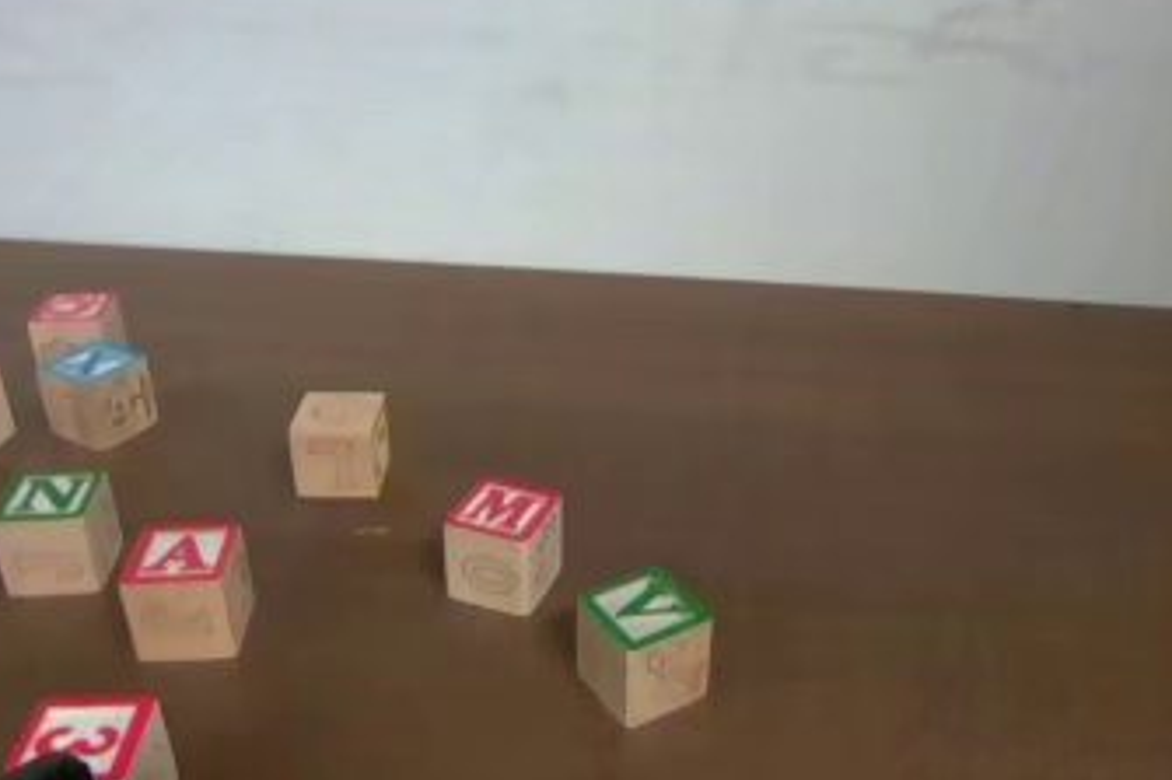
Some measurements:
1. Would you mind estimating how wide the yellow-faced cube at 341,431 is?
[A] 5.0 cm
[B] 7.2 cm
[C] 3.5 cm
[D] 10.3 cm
C
